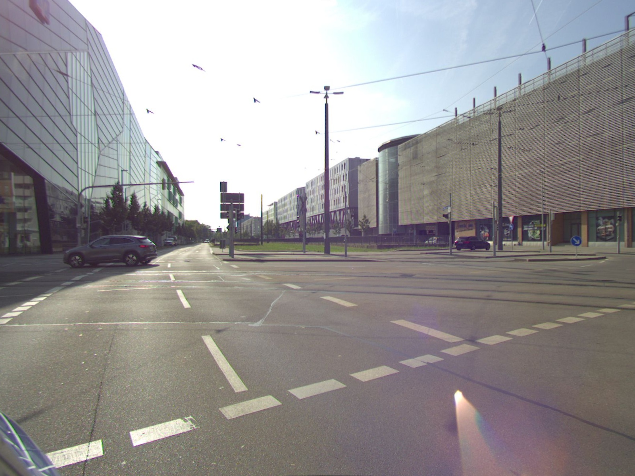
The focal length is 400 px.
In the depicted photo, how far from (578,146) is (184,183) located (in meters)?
46.8

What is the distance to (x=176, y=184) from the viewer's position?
3105 cm

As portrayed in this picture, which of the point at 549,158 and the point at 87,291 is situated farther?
the point at 549,158

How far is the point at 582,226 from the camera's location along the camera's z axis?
48441mm

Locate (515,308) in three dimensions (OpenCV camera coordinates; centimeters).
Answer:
(370, 127, 729)

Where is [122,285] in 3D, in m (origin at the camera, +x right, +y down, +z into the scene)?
(-5.91, 1.40, 12.19)

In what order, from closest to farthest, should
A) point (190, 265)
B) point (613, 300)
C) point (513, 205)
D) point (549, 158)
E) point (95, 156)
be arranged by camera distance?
point (613, 300)
point (190, 265)
point (95, 156)
point (549, 158)
point (513, 205)

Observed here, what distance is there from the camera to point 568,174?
50080 mm

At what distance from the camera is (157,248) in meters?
20.6

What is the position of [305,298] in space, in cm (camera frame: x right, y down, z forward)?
(-26, 134, 915)

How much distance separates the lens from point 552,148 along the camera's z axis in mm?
51847

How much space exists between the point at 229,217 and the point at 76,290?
1721cm

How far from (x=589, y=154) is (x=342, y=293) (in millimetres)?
51257

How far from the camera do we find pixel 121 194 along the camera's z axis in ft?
127

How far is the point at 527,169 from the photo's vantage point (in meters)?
56.9

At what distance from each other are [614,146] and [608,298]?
47.1m

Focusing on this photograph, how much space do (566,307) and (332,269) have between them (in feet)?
36.6

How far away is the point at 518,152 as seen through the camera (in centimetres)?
5798

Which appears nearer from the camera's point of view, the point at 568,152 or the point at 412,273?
the point at 412,273

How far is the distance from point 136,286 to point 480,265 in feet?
48.6

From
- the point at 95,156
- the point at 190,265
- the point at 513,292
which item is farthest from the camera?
the point at 95,156

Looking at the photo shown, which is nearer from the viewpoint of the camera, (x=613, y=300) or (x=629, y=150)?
(x=613, y=300)

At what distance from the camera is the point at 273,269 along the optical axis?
17893 mm
